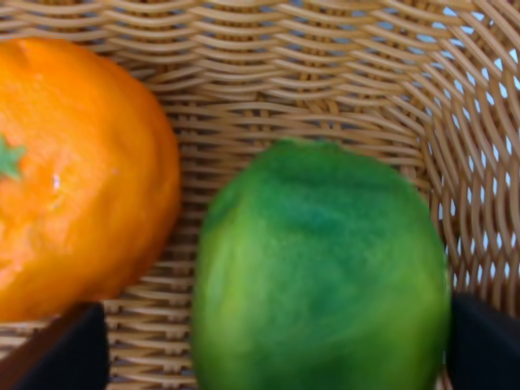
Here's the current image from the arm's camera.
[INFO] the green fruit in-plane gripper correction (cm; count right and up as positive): [0, 1]
